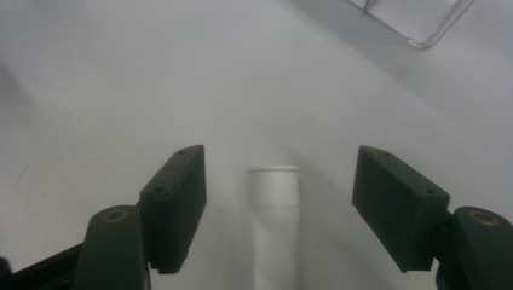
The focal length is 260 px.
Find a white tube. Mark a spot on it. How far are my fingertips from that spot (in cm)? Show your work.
Where the fingertips would meet: pixel (277, 160), depth ≈ 11.2 cm
White tube: pixel (275, 231), depth ≈ 11.4 cm
Ahead = object depth − fingertip depth = 11.4 − 11.2 = 0.2 cm
Right of the fingertips ≈ -0.1 cm
Down from the fingertips ≈ 3.1 cm
Straight-line distance = √(ahead² + right² + down²) = √(0.2² + (-0.1)² + 3.1²) = 3.1 cm
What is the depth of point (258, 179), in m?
0.120
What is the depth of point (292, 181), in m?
0.120
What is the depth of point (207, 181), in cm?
14.6
